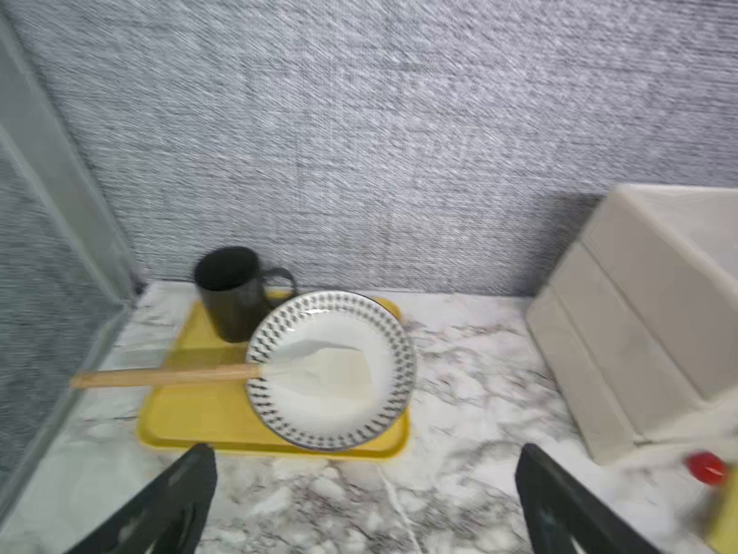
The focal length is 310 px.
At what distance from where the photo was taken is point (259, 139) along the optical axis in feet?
1.26

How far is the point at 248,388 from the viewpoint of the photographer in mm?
329

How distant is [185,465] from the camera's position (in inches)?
3.12

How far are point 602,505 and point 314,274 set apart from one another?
0.47 meters

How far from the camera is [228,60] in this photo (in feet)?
1.09

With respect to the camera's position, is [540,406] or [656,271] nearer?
[656,271]

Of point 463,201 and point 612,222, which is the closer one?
point 612,222

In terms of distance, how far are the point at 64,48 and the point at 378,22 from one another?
1.073 ft

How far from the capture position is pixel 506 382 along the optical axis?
1.347 feet

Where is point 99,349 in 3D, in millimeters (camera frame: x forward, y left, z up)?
(402, 363, -91)

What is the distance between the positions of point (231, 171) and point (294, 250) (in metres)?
0.14

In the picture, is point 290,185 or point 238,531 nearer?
point 238,531

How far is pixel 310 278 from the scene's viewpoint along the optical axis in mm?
512

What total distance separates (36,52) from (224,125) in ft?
0.62

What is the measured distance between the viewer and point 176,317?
429 mm

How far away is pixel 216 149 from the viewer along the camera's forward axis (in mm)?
389

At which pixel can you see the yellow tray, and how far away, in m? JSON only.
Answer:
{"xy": [203, 421], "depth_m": 0.336}

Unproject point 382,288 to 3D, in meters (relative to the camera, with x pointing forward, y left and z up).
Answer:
(0.527, -0.023, -0.019)
